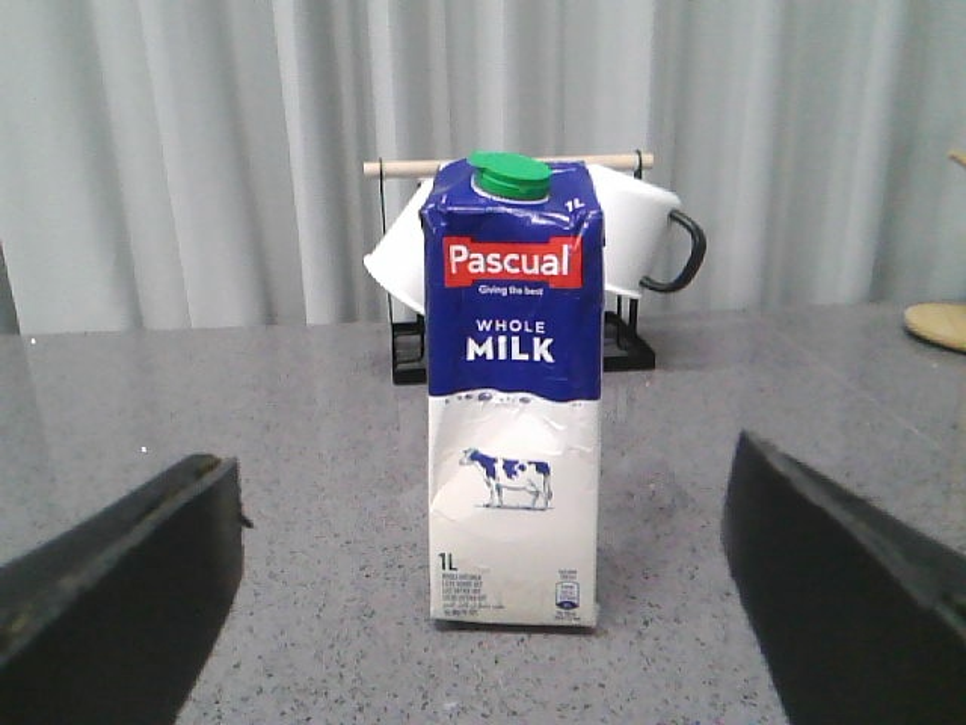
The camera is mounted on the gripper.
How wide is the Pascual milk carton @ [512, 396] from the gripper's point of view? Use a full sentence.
To fit around the Pascual milk carton @ [512, 396], the fingers should spread 69 mm.
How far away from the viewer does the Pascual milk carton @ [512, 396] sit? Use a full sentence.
The camera sees the Pascual milk carton @ [512, 396] at a depth of 303 mm.
